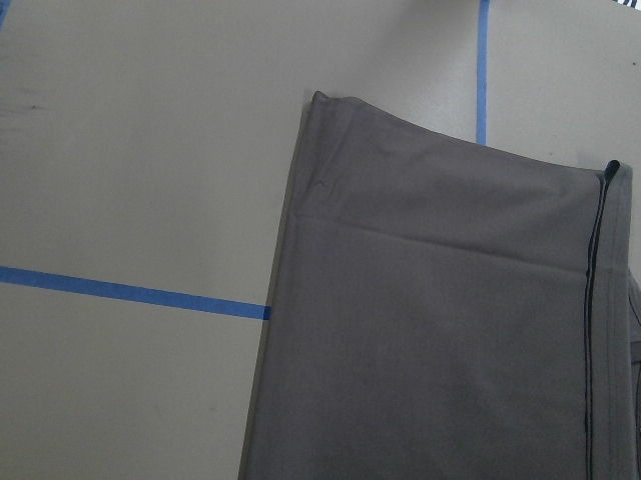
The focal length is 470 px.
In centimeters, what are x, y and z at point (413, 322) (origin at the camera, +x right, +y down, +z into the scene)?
(7.0, 6.1, 35.6)

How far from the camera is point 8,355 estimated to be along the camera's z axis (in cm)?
28.7

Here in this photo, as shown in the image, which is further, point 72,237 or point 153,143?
point 153,143

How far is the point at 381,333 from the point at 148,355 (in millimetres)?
163

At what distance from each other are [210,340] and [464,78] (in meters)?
0.324

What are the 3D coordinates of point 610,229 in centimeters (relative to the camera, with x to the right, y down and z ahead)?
(26.5, -1.2, 42.6)

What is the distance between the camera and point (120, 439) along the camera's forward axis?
29.0 centimetres

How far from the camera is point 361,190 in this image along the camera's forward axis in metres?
0.374

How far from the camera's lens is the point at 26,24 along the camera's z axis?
0.342m

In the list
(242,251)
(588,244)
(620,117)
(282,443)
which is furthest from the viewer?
(620,117)

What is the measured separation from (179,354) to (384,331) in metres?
0.146

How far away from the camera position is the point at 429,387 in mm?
346

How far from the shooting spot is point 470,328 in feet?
1.201

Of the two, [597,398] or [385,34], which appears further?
[385,34]

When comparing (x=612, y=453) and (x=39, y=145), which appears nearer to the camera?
(x=39, y=145)

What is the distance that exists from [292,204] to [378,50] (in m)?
0.171

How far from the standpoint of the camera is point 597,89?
0.472m

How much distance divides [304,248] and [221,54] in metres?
0.173

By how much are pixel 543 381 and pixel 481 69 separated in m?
0.285

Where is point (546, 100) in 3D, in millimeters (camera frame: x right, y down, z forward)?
(218, -138, 451)

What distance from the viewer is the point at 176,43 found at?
0.369 metres

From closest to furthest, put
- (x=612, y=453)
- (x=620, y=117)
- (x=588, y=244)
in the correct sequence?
(x=612, y=453), (x=588, y=244), (x=620, y=117)

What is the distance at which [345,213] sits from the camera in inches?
14.37
